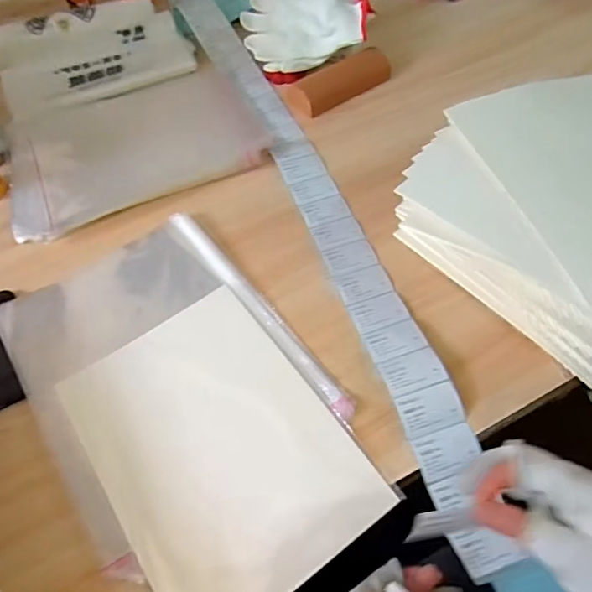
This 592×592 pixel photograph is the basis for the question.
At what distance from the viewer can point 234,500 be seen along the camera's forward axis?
45.5 centimetres

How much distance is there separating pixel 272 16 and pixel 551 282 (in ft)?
1.910

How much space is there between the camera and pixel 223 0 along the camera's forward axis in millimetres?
872

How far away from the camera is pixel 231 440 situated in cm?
48.5

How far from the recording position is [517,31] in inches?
34.75

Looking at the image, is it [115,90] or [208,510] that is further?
[115,90]

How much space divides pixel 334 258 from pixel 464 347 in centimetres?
17.5

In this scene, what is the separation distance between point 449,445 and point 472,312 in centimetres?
14.8

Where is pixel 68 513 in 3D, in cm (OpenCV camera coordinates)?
(-20.1, 19.2, 45.1)

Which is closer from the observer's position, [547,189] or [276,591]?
[276,591]

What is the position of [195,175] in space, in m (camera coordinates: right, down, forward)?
(-0.138, -0.165, 0.703)

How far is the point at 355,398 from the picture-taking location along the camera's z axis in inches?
19.81

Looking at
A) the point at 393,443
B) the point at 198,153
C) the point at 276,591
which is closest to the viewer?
the point at 276,591

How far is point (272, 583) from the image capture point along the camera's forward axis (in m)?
0.425

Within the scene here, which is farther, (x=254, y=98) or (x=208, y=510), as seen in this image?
(x=254, y=98)

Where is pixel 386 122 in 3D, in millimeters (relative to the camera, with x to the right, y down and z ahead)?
(131, -248, 733)

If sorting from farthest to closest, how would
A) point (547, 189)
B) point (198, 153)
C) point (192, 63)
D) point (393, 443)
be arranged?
point (192, 63) → point (198, 153) → point (547, 189) → point (393, 443)

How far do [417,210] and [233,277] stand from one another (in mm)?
215

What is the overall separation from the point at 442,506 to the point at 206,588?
210 millimetres

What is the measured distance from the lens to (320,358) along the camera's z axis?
530mm

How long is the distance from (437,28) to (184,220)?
56.8 centimetres

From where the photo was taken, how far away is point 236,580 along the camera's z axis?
42.3 cm

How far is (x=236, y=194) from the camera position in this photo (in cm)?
66.8
